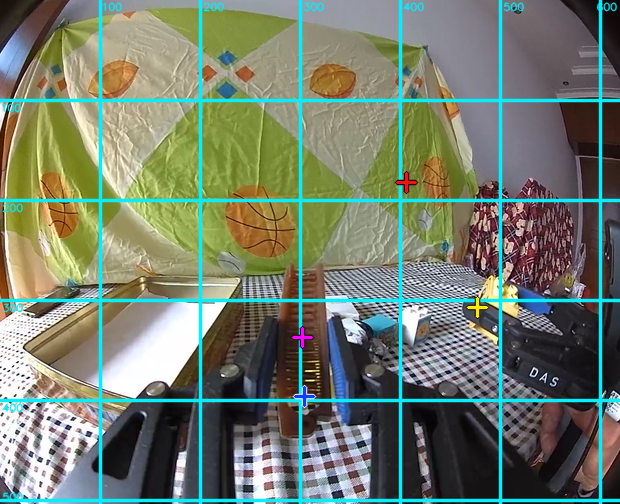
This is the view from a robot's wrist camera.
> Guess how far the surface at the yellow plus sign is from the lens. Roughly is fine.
150 millimeters
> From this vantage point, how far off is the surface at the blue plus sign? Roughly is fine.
93 millimeters
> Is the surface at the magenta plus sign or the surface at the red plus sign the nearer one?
the surface at the magenta plus sign
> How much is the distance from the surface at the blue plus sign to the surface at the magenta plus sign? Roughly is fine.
30 millimeters
